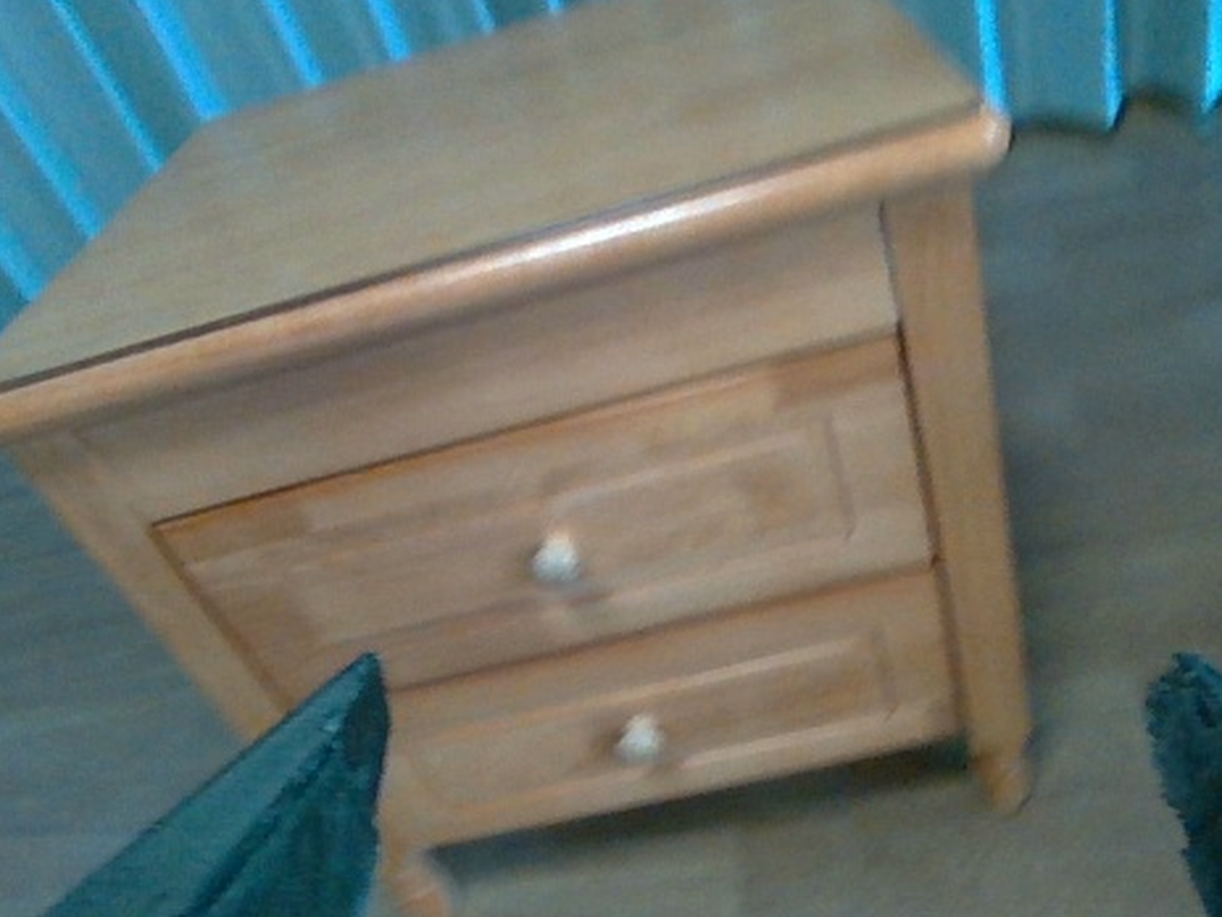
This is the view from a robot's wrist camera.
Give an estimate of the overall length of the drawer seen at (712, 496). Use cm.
Approximately 36.9 cm
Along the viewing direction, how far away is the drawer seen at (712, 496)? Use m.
Approximately 0.515 m
